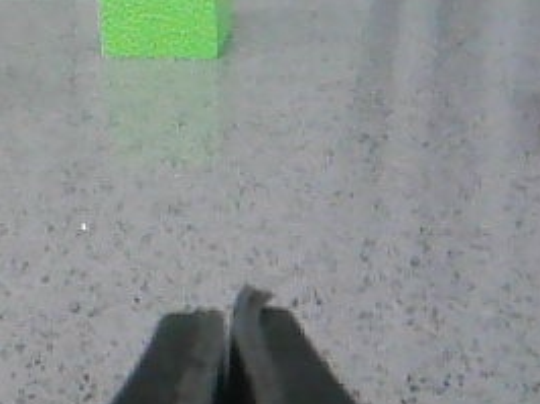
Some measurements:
If I'm looking through this camera, how far away is the spot at (x=86, y=98)? Answer in mm.
=> Approx. 455 mm.
Tell me the distance between the camera and the spot at (x=189, y=74). Answer in mm.
=> Approx. 484 mm.
Farther one, the spot at (x=262, y=37) or the spot at (x=364, y=104)?
=> The spot at (x=262, y=37).
Tell which is farther away: the spot at (x=520, y=139) or the spot at (x=400, y=244).
=> The spot at (x=520, y=139).
Depth reading at the spot at (x=376, y=216)? Answer in mm.
=> Approx. 345 mm.
How far would I have to move to get from the spot at (x=86, y=98) to the spot at (x=376, y=216) in a straight line? Answer in mm.
=> Approx. 172 mm.
